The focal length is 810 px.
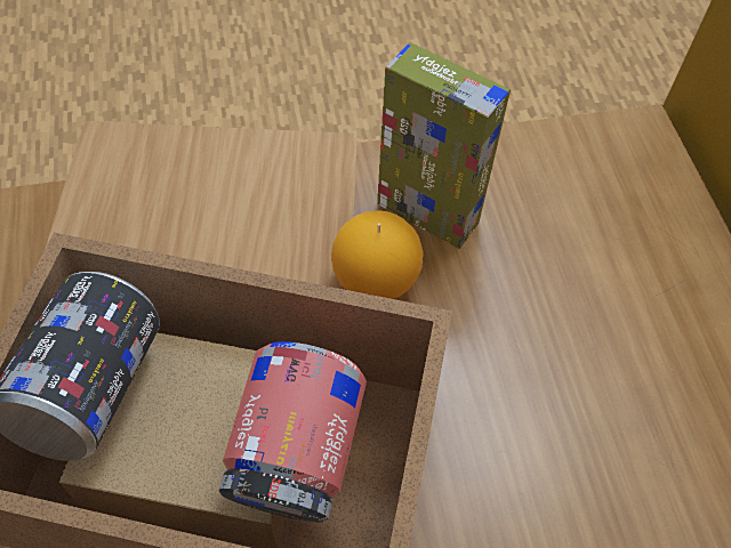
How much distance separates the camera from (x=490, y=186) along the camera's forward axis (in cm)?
79.3

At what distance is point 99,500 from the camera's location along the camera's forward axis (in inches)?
22.49

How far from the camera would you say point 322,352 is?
51.5cm

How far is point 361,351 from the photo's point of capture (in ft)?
2.07

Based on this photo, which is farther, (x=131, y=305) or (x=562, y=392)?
(x=562, y=392)

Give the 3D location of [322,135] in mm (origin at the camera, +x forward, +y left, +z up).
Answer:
(823, 43, 141)

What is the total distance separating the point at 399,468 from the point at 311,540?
87 millimetres

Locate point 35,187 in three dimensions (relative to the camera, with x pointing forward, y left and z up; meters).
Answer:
(0.779, 0.316, 0.083)

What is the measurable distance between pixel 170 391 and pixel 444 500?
8.81 inches

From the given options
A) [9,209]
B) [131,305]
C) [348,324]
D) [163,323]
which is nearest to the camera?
[131,305]

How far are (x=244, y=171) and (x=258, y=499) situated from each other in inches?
15.40

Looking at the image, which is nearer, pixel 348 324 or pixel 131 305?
pixel 131 305

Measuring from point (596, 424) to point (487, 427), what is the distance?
90 millimetres

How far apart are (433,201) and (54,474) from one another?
38.3 centimetres

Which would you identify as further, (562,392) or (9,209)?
(9,209)

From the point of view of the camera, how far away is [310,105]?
2130 mm

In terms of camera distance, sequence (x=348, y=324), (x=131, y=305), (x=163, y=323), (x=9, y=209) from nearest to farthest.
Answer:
(x=131, y=305), (x=348, y=324), (x=163, y=323), (x=9, y=209)

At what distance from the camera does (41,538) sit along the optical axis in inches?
21.26

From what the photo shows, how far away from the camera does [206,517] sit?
556 mm

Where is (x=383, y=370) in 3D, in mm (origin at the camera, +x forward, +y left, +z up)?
(651, -14, -77)

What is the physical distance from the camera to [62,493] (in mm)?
616

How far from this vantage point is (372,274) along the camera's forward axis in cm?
66.5

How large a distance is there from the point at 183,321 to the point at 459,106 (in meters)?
0.28
